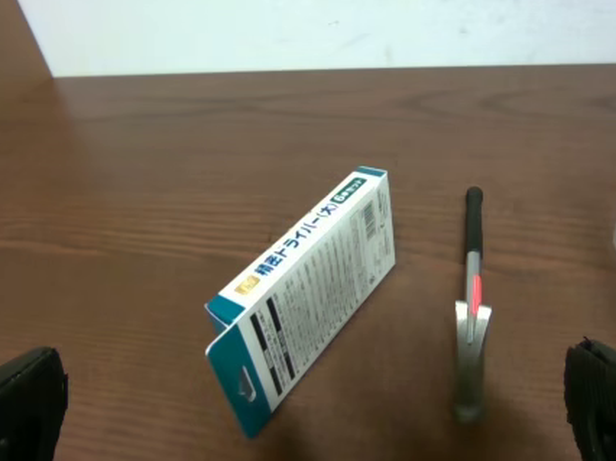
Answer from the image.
How distant is the box at x=281, y=309 from the gripper fingertips? Use cm. 13.8
